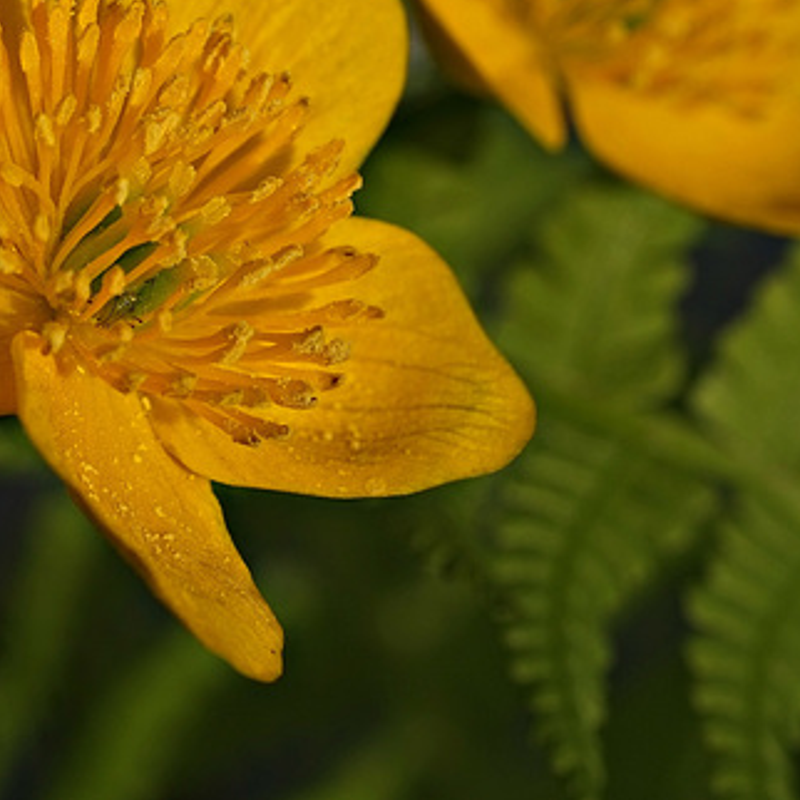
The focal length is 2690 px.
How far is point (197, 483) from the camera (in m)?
0.116
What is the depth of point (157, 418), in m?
0.117
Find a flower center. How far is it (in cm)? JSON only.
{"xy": [157, 204], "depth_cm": 11.6}
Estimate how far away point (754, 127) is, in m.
0.147
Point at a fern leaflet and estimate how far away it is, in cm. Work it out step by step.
Location: (602, 299)
Edges: (575, 396), (632, 190)
Span in pixels = √((632 − 575)² + (396 − 190)²) = 214 px
True span ≈ 1.2 cm
Distance = focal length × true span / span in pixels = 2690 × 1.2 / 214 = 15.1 cm
